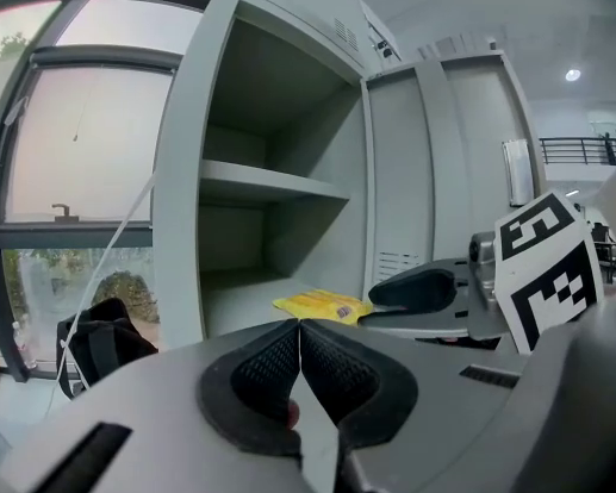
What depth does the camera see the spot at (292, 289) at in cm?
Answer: 38.5 cm
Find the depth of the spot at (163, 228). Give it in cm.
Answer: 10.1 cm
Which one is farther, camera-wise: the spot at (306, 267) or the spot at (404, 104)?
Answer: the spot at (306, 267)
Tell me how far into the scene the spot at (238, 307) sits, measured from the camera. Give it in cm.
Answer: 28.2 cm
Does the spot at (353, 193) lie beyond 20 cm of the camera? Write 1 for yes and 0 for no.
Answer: 1
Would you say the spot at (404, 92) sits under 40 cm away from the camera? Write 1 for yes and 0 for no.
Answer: 1
